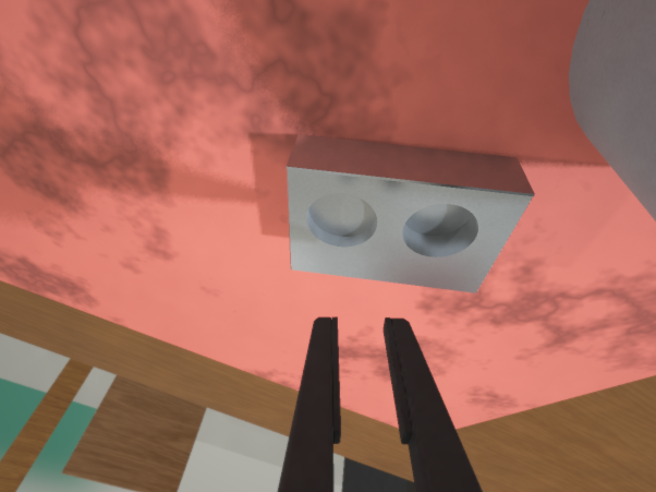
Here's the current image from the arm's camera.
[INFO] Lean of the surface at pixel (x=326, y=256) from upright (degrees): 90 deg
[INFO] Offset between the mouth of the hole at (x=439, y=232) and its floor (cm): 1.0 cm
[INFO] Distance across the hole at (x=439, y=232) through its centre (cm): 2.3 cm
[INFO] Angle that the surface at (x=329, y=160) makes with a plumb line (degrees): 0 deg
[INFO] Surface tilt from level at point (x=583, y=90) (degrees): 90 deg
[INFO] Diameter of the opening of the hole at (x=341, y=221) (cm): 2.3 cm
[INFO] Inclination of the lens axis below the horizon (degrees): 44 deg
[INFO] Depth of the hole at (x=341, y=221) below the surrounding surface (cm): 0.5 cm
